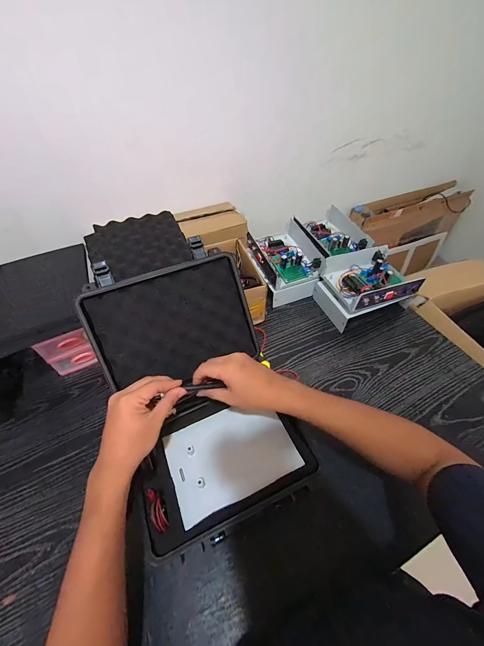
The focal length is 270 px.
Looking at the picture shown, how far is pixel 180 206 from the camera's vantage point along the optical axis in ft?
4.250

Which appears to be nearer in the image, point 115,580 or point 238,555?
point 115,580

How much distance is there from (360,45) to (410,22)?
18.2cm

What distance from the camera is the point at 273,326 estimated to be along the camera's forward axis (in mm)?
722

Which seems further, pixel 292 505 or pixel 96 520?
pixel 292 505

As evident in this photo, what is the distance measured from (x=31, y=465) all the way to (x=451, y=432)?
33.76 inches

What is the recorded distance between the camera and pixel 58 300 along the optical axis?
625 millimetres

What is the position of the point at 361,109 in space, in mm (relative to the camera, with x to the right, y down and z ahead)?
(560, -999, 1267)

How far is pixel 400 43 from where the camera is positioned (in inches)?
41.80

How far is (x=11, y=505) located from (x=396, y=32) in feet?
6.109

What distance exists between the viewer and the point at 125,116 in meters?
1.056

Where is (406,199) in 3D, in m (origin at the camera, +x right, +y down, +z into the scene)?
(0.975, -0.731, 1.604)

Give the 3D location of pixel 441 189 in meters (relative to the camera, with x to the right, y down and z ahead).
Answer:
(1.177, -0.790, 1.595)

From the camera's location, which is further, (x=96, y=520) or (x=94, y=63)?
(x=94, y=63)

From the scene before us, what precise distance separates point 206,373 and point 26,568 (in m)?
0.419

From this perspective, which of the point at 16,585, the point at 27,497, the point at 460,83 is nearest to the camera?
the point at 16,585

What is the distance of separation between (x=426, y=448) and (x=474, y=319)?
0.883 m

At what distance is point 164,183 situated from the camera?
4.046 feet

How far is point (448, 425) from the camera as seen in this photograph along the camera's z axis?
0.562 meters

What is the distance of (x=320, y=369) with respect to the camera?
0.635 metres

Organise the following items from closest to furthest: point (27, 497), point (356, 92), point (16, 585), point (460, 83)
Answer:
point (16, 585) < point (27, 497) < point (460, 83) < point (356, 92)

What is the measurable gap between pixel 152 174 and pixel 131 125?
0.604ft

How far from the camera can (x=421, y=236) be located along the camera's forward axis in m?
1.806
